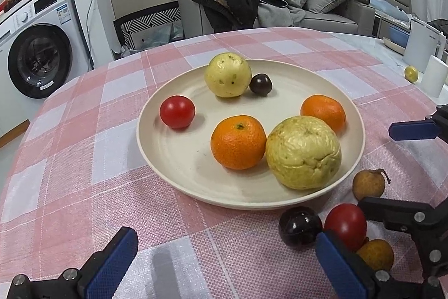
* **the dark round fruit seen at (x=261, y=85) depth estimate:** 209 millimeters
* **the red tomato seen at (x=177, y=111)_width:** 31 millimeters
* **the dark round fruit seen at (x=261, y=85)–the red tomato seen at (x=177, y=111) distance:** 94 millimeters
